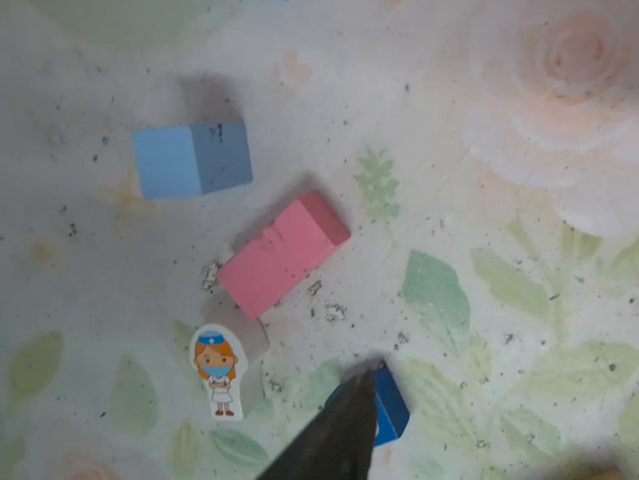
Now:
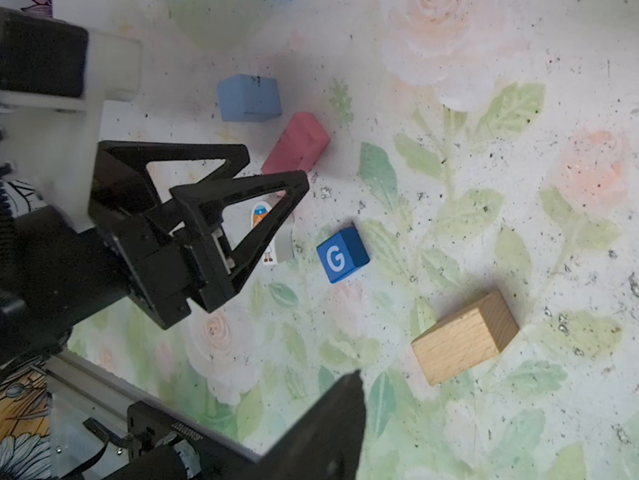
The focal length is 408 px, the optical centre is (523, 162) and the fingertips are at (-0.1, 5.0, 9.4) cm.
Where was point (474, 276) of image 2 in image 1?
[581, 449]
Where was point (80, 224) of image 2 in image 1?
out of view
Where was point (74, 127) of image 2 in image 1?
out of view
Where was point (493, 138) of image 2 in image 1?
[638, 279]
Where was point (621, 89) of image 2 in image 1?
out of view
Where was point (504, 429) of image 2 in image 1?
out of view
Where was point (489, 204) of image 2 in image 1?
[619, 362]
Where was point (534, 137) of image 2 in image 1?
out of view
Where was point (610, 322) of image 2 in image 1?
out of view
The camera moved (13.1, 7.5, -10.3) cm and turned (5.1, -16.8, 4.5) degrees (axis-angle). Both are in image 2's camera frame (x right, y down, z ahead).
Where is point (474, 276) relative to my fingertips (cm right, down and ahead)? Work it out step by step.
Match in image 1: (581, 449)
Lens distortion: small
Without the rotation = (581, 449) rotated by (-5.1, 16.8, -4.5) degrees = (752, 531)
Parallax in x = 752 - 474 = 278 px
Pixels from centre = 752 - 523 = 229 px
Depth = (focal length · move right - pixels from centre · move ahead) / parallax = (408 · 13.1 - 229 · (-10.3)) / 278 = (5344.8 - (-2358.7)) / 278 = 7703.5 / 278 = 27.7 cm
Right of the camera ≈ -3.3 cm
Down from the camera ≈ 7.2 cm
Offset = (right, down, depth) - fingertips = (-3.3, 7.2, 27.7) - (-0.1, 5.0, 9.4) = (-3.2, 2.2, 18.3) cm
If I closed now, would that point be between the fingertips? no
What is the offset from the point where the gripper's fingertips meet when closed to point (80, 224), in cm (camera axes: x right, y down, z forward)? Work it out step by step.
Match in image 1: out of view, so can't triangulate
Estimated depth ≈ 19.8 cm
Right of the camera ≈ -21.5 cm
Down from the camera ≈ 2.7 cm
Offset = (right, down, depth) - fingertips = (-21.5, 2.7, 19.8) - (-0.1, 5.0, 9.4) = (-21.4, -2.3, 10.4) cm
If I closed now, would that point be between the fingertips? no
